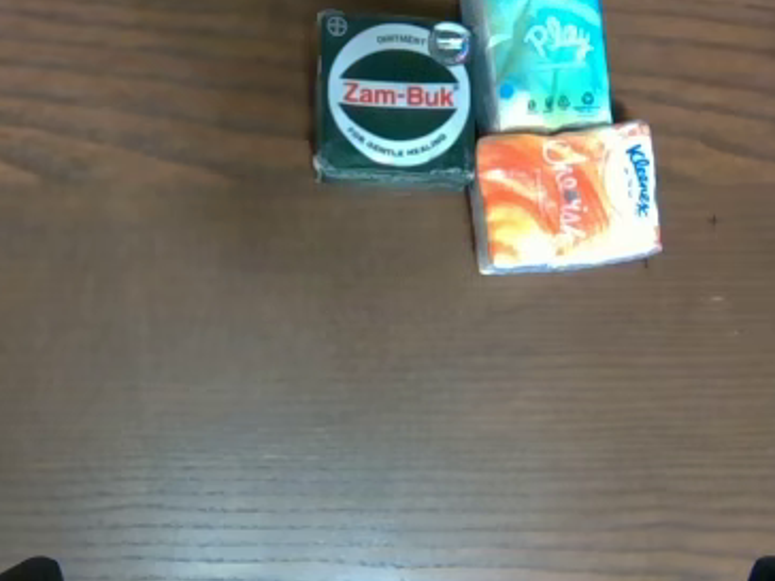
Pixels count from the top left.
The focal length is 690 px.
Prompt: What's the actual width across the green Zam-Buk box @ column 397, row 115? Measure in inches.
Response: 2.3

